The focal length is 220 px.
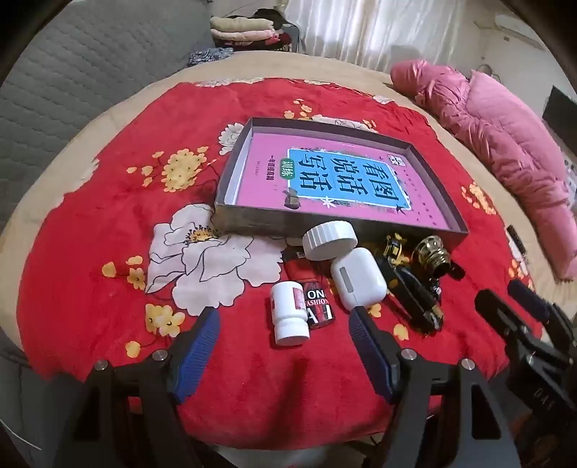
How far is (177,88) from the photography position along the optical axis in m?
0.468

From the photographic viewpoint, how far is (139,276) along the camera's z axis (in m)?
0.171

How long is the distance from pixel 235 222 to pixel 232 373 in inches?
5.35

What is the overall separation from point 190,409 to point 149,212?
0.206 m

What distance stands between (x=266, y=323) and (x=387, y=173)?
28.3cm

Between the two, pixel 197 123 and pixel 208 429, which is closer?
pixel 208 429

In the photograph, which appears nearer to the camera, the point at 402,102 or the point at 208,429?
the point at 208,429

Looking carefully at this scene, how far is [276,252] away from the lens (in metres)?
0.218

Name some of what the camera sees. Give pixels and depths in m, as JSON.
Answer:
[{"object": "red blanket", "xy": [108, 223], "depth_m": 0.195}, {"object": "grey tray", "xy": [249, 225], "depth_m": 0.211}, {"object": "small white bottle", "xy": [289, 313], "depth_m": 0.156}]

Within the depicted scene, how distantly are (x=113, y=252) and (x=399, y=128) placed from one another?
24.36 inches

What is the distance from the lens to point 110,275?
165mm

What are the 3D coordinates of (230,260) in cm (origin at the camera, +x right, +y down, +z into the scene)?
(-5.0, 0.8, 19.6)

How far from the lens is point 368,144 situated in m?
0.346

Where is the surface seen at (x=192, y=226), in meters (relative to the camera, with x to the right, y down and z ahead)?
(-0.091, -0.024, 0.202)

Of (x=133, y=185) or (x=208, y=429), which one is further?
(x=133, y=185)

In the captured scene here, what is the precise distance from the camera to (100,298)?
0.506ft

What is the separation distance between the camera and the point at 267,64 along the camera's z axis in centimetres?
74.7

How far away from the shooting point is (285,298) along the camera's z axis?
16.3cm
